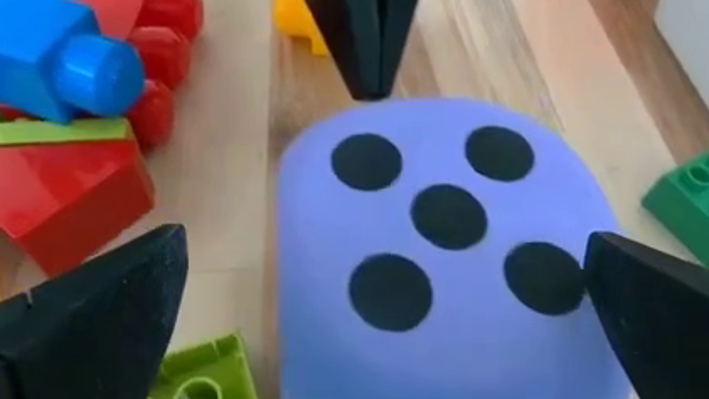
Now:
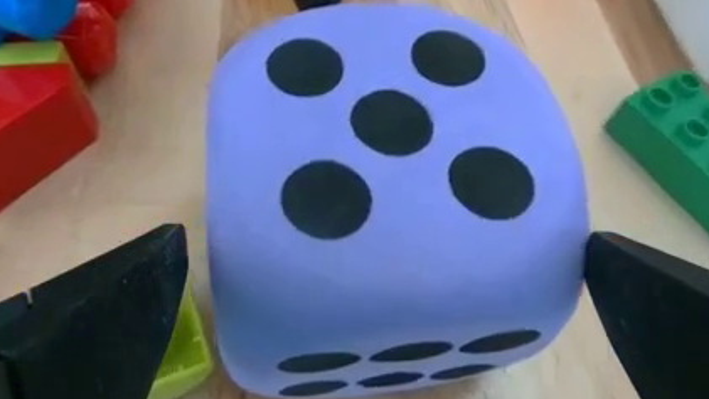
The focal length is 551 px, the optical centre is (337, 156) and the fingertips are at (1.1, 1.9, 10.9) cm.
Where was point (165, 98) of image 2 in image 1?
[217, 167]
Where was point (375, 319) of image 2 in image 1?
out of view
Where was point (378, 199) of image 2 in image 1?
[438, 292]
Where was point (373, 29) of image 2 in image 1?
[429, 124]
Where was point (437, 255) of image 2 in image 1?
[497, 348]
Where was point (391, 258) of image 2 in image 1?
[449, 351]
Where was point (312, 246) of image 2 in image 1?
[376, 337]
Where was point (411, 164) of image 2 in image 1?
[468, 257]
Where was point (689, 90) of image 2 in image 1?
out of view
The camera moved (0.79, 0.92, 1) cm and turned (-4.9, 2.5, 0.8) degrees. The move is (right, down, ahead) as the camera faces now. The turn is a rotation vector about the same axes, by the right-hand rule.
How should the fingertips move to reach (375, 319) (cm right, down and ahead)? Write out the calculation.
Match in image 1: out of view, so can't triangulate
Depth by eye ≈ 9.7 cm
Right of the camera = (x - centre x) × depth / focal length = (375 - 337) × 9.7 / 551 = 0.7 cm
Down from the camera = (y - centre y) × depth / focal length = (319 - 156) × 9.7 / 551 = 2.9 cm
From the fingertips = (right, down, depth) - fingertips = (0.7, 2.9, 9.7) - (1.1, 1.9, 10.9) = (-0.4, 1.0, -1.2) cm
Between the fingers? yes
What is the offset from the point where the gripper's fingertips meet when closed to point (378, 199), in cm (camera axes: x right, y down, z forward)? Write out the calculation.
Match in image 1: (438, 292)
Lens distortion: small
Without the rotation = (438, 292) rotated by (4.9, -2.5, -0.8) degrees = (413, 241)
Disparity in y = 241 - 199 = 42 px
Pixels from centre = 241 - 156 = 85 px
Depth = (focal length × move down - pixels from centre × move ahead) / disparity = (551 × 0.92 - 85 × 1) / 42 = (506.92 - 85) / 42 = 421.92 / 42 = 10.0 cm
Right of the camera = (x - centre x) × depth / focal length = (378 - 337) × 10.0 / 551 = 0.7 cm
Down from the camera = (y - centre y) × depth / focal length = (199 - 156) × 10.0 / 551 = 0.8 cm
From the fingertips = (right, down, depth) - fingertips = (0.7, 0.8, 10.0) - (1.1, 1.9, 10.9) = (-0.4, -1.1, -0.9) cm
Between the fingers? maybe
